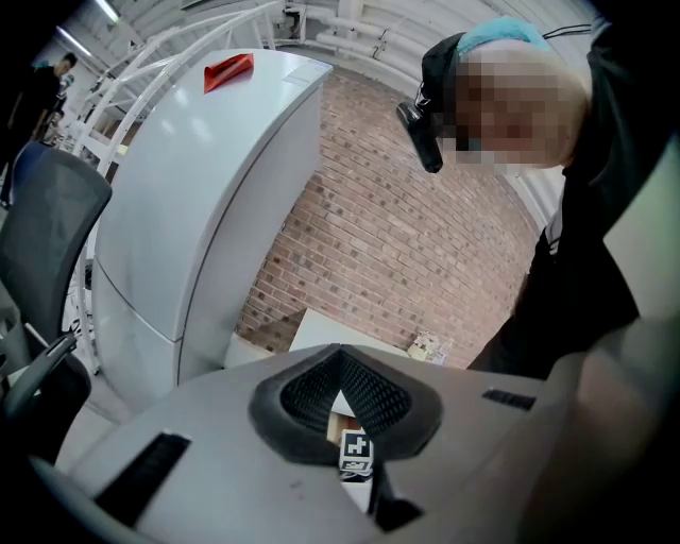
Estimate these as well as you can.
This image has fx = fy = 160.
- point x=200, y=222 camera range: 27.2 centimeters
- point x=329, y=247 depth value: 89.9 centimeters
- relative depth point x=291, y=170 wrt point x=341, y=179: -34.1 centimeters
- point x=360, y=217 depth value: 90.4 centimeters
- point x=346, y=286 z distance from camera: 92.5 centimeters
